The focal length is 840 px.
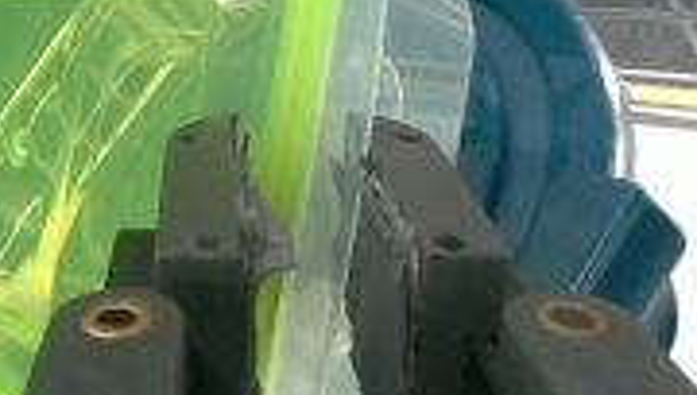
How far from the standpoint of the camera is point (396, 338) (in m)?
0.079

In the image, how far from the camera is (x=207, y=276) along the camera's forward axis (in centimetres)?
7.2

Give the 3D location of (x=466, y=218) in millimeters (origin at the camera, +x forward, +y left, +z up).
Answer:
(83, -11, -2)

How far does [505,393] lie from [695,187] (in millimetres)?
395

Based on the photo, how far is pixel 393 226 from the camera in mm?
84

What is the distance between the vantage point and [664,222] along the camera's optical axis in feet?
0.492

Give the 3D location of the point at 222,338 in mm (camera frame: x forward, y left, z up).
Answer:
(74, 11, -12)

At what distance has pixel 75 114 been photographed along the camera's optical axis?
0.181 metres

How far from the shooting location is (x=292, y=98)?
0.095 metres

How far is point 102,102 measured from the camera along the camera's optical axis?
0.176m

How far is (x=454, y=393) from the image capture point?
0.257 ft

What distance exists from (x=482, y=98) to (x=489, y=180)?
2.0 centimetres

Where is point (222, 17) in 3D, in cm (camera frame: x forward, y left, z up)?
(15.7, 2.4, 3.4)

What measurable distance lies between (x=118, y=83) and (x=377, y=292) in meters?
0.108

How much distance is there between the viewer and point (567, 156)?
16.3cm
